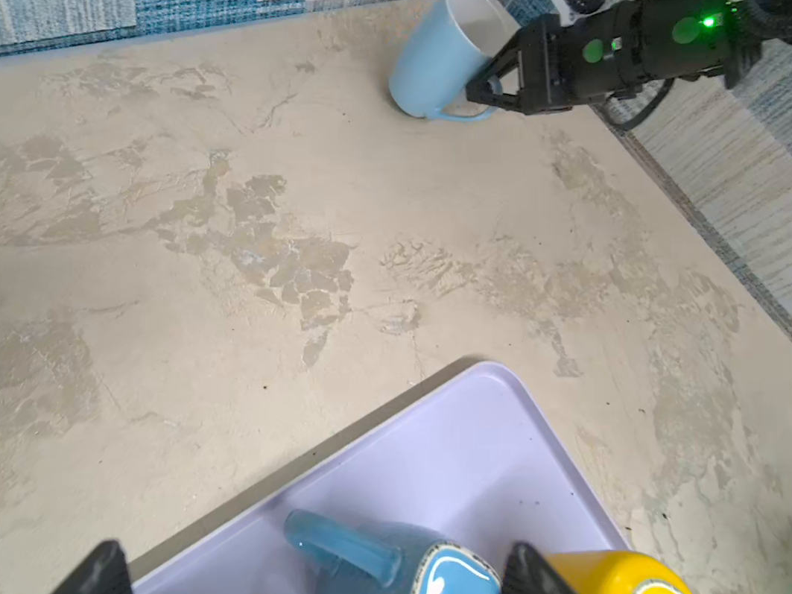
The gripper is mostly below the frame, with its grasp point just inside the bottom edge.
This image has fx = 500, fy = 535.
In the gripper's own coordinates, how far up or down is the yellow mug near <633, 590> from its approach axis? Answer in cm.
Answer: Down: 17.4 centimeters
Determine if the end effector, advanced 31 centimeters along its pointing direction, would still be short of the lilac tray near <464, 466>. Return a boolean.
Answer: False
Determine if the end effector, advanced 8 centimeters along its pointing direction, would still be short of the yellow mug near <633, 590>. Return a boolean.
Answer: True
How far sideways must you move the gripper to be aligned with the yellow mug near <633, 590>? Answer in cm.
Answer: Right: 16.9 centimeters
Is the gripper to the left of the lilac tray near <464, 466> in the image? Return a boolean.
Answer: True
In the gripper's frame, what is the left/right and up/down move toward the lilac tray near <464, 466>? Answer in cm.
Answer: Right: 10.7 centimeters; down: 19.8 centimeters
